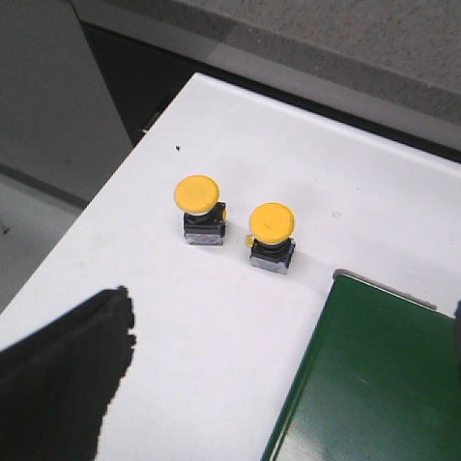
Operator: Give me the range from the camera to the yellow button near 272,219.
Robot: That's 15.3 in.
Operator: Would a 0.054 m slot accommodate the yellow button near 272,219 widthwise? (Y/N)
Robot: Y.
